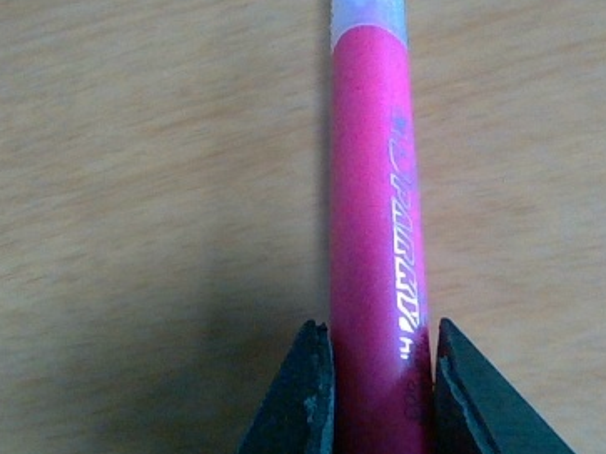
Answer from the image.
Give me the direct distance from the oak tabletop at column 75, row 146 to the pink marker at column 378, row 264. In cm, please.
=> 8.2 centimeters.
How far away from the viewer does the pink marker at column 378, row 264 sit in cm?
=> 9.8 centimeters.
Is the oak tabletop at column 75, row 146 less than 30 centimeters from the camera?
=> Yep.
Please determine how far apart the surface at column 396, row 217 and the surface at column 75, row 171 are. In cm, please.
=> 7.6 centimeters.
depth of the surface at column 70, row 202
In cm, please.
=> 13.9 centimeters.
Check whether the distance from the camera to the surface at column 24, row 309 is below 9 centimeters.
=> Nope.
